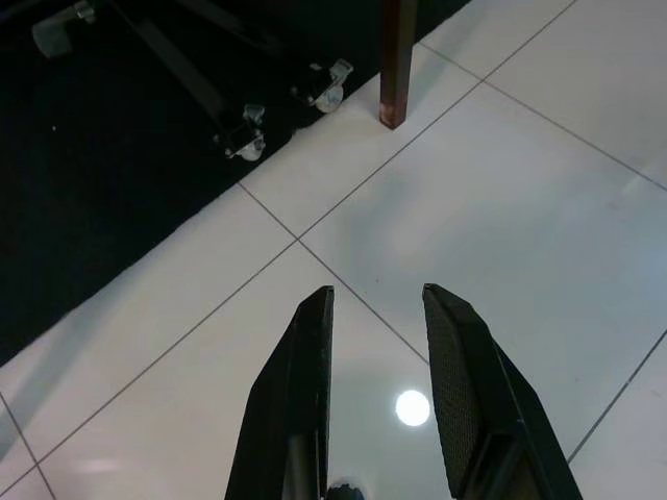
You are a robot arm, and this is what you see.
Q: Is the gap between the camera and the spot at x=498, y=110 smaller than 100 cm?
A. No B. Yes
A: B
Q: In this picture, how far from the camera is the spot at x=538, y=48?
A. 85 cm B. 55 cm C. 132 cm D. 36 cm
A: A
Q: How far would I have to move to get from the spot at x=18, y=476 to the spot at x=255, y=42 in a straight line?
A. 55 cm B. 82 cm
A: B
